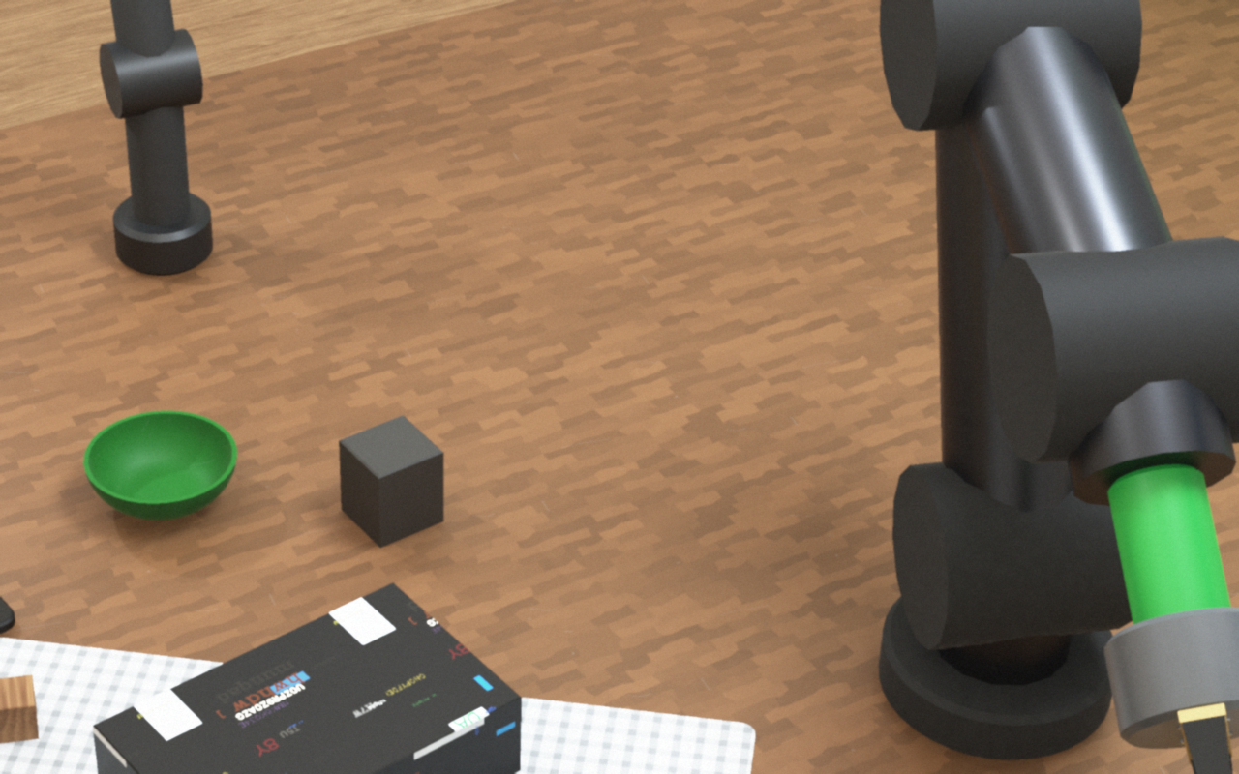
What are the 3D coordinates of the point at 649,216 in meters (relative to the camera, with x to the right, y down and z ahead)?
(0.022, -0.127, 2.034)

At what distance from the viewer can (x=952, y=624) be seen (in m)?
1.52

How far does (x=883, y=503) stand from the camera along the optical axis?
1.76 metres

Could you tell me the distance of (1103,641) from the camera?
161.0 centimetres

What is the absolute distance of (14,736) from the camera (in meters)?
1.56

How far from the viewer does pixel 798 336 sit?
1.91 m

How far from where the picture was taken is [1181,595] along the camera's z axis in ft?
4.31

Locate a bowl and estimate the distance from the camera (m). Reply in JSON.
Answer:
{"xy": [161, 463], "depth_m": 1.765}

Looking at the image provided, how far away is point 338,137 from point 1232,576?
0.78 metres

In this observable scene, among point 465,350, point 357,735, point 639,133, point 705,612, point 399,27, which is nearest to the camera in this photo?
point 357,735

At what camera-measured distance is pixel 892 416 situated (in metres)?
1.84

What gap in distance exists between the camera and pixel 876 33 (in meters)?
2.27

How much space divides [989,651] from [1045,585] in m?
0.07

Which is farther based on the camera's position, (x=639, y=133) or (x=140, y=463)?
(x=639, y=133)

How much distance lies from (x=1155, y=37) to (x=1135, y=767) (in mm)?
887

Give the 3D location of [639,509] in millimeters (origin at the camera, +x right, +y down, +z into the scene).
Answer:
(13, 78, 1752)

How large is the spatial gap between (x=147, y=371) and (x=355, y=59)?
0.45 metres

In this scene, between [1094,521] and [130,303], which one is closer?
[1094,521]
